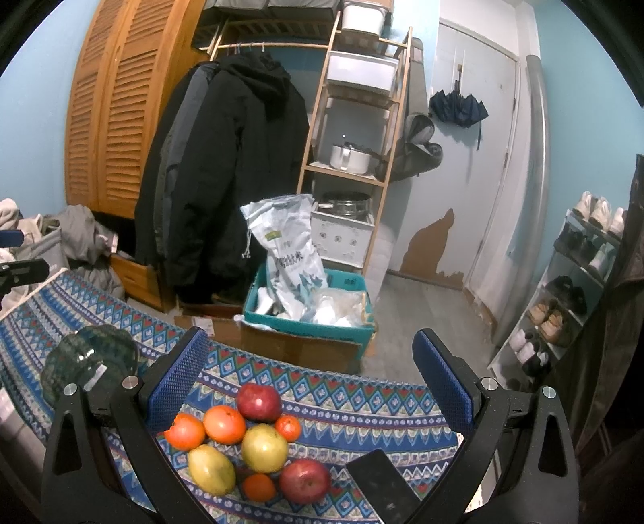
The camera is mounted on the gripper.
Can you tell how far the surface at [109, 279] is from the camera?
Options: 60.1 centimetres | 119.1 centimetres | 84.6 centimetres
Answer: 84.6 centimetres
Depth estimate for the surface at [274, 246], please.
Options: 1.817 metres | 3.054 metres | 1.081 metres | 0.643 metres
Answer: 0.643 metres
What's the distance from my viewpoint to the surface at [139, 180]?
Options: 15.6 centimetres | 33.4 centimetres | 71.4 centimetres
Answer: 71.4 centimetres
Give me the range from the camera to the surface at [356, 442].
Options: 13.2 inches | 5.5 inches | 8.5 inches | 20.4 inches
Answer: 13.2 inches
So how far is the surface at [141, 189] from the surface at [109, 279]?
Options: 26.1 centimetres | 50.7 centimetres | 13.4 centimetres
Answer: 50.7 centimetres
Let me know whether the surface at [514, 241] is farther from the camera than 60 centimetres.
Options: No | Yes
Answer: Yes
